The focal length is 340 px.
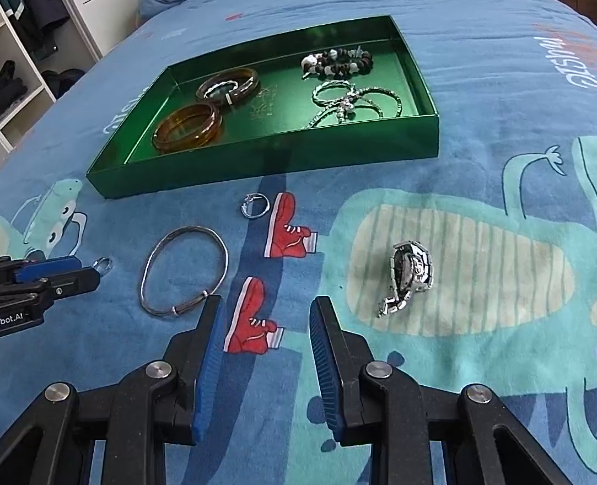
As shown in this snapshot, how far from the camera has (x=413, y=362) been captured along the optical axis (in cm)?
15.1

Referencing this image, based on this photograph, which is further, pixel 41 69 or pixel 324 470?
pixel 41 69

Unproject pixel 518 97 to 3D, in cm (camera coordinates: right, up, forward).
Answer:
(19.7, 12.0, 23.2)

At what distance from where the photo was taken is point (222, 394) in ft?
0.539

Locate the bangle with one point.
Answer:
[185, 270]

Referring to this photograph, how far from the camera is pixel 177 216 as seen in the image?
0.820 ft

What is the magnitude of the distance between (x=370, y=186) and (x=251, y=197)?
0.084 meters

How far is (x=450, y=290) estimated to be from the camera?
0.543ft

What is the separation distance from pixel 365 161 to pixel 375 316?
111 millimetres

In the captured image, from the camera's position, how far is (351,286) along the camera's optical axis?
0.184 metres

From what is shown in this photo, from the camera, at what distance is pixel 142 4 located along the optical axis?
1.153 metres

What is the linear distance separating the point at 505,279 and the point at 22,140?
0.953 meters

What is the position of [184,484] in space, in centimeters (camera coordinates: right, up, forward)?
(-5.6, -13.0, 13.9)

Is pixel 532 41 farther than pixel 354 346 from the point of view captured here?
Yes

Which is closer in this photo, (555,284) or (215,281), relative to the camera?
(555,284)

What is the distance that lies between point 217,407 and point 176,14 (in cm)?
127.6

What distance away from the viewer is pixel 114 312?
0.214m

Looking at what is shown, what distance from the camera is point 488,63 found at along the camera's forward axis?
27.8cm
